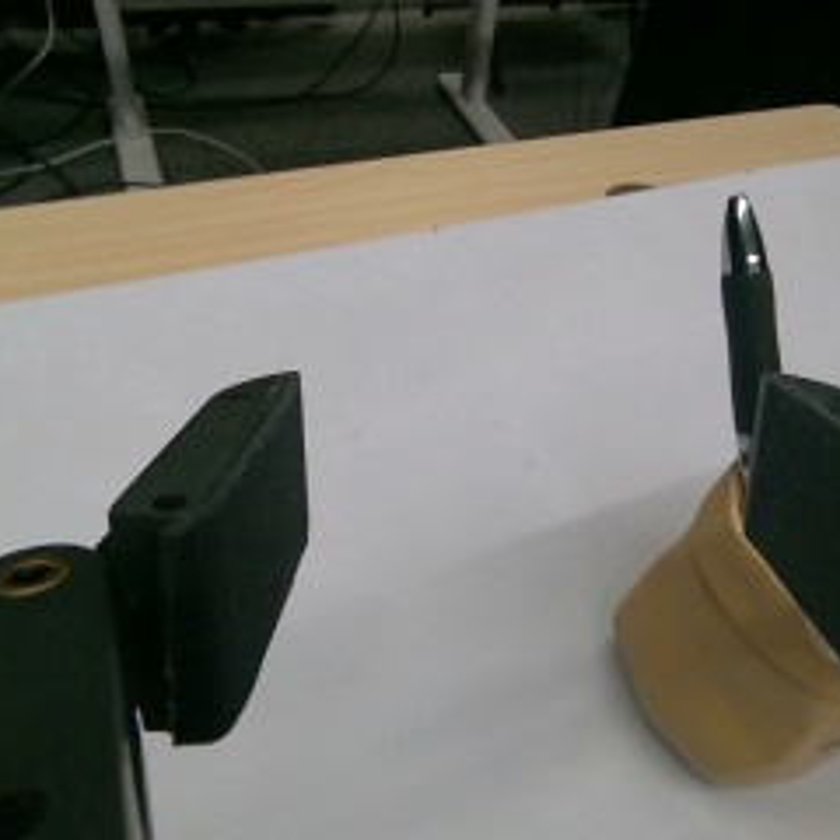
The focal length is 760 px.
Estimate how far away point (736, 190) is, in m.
0.430
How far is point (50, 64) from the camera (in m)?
1.591
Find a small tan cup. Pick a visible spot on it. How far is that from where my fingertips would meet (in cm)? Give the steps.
Where the fingertips would meet: at (544, 471), depth ≈ 11.4 cm
Small tan cup: at (754, 705), depth ≈ 18.5 cm
Forward = object depth − fingertip depth = 18.5 − 11.4 = 7.1 cm
Right of the fingertips ≈ 5.8 cm
Down from the fingertips ≈ 6.2 cm
Straight-line distance = √(forward² + right² + down²) = √(7.1² + 5.8² + 6.2²) = 11.1 cm
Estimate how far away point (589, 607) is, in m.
0.245
